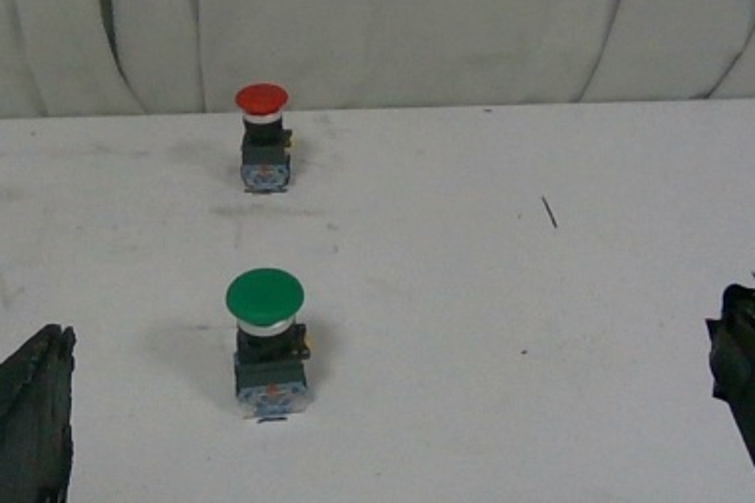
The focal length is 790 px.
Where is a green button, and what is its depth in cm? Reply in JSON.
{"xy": [265, 295], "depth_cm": 41.0}
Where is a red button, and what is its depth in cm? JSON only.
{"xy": [261, 100], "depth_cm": 56.2}
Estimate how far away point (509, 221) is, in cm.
56.1
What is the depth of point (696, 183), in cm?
59.4
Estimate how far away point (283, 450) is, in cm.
40.3
